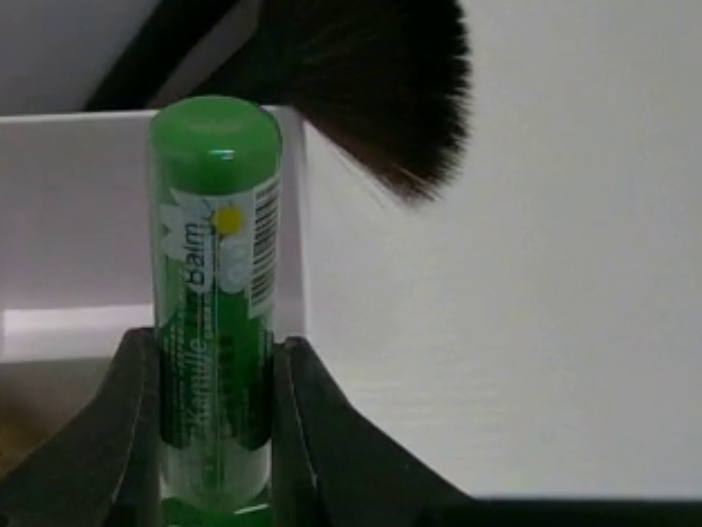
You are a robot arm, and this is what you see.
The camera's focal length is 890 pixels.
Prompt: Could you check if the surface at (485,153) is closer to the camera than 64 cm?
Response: Yes.

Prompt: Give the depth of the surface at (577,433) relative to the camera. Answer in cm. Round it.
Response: 30 cm.

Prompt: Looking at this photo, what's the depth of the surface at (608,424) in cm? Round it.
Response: 30 cm.

